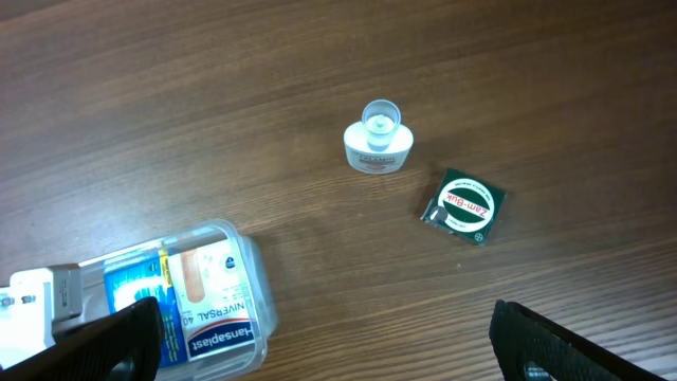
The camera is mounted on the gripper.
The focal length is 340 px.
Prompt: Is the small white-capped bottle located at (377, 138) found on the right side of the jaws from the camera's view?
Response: yes

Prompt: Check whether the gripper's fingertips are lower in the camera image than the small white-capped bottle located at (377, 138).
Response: yes

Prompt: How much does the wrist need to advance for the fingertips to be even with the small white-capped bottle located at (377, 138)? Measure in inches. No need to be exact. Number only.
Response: 8

